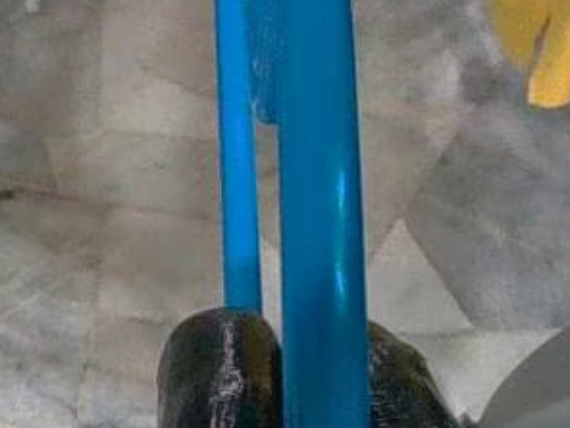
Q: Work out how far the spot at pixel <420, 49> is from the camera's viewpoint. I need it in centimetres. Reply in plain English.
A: The spot at pixel <420, 49> lies at roughly 114 cm from the camera.
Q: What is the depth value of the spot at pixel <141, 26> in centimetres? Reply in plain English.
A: From the lens, the spot at pixel <141, 26> is about 111 cm away.
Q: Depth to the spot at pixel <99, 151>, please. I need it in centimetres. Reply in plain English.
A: The camera's distance to the spot at pixel <99, 151> comes out to 100 cm.
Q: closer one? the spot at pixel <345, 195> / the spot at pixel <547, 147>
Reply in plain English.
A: Between the spot at pixel <345, 195> and the spot at pixel <547, 147>, the lens is nearest to the spot at pixel <345, 195>.
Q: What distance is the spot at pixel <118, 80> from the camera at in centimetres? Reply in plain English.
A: From the lens, the spot at pixel <118, 80> is about 106 cm away.
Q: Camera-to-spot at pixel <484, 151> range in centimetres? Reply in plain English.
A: The range from the camera to the spot at pixel <484, 151> is 104 cm.
